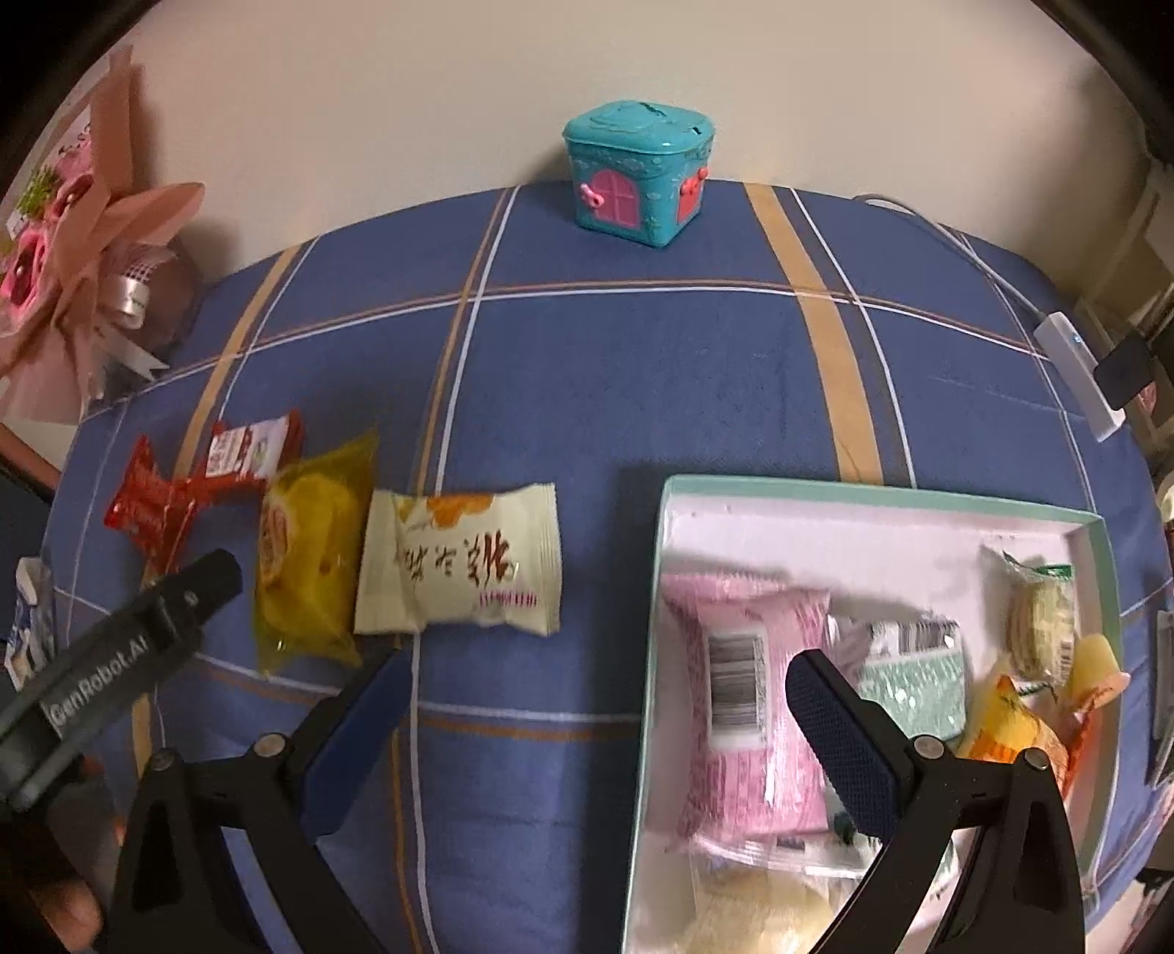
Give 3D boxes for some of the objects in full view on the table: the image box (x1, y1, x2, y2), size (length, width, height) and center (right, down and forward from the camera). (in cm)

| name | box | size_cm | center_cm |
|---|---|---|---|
| yellow snack packet | [355, 484, 561, 636] | [8.8, 6.3, 1.9] | [-5.5, 3.4, 18.1] |

